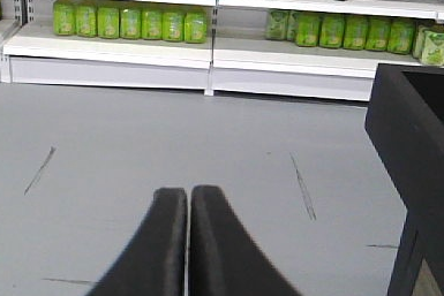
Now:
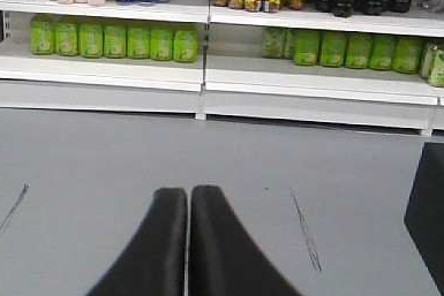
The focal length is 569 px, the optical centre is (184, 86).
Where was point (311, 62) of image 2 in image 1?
[312, 44]
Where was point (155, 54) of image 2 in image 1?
[167, 35]
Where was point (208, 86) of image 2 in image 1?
[216, 64]
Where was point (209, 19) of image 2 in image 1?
[217, 2]
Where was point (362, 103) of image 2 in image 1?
[358, 79]
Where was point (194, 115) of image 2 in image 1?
[203, 91]
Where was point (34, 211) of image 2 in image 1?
[60, 168]
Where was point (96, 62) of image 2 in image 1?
[113, 43]
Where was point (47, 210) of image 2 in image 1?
[73, 167]
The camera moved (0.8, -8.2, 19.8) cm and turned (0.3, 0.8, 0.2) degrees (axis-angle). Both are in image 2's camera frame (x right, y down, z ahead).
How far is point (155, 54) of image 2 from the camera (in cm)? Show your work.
Same point in image 1: (167, 35)
Lens distortion: small
With the camera's turn undone = (167, 35) rotated by (-0.3, -0.8, -0.2) degrees = (159, 38)
Disparity in y = 38 - 54 = -16 px
Pixels from centre = 38 - 86 = -48 px
Depth = (focal length × move down - pixels from centre × move ahead) / disparity = (569 × (-8.2) - (-48) × 19.8) / (-16) = (-4665.8 - (-950.4)) / (-16) = -3715.4 / (-16) = 232.2 cm
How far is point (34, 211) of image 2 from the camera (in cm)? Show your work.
Same point in image 1: (60, 168)
Lens distortion: small
With the camera's turn undone = (60, 168) rotated by (-0.3, -0.8, -0.2) degrees = (52, 172)
Disparity in y = 172 - 211 = -39 px
Pixels from centre = 172 - 86 = 86 px
Depth = (focal length × move down - pixels from centre × move ahead) / disparity = (569 × (-8.2) - 86 × 19.8) / (-39) = (-4665.8 - 1702.8) / (-39) = -6368.6 / (-39) = 163.3 cm
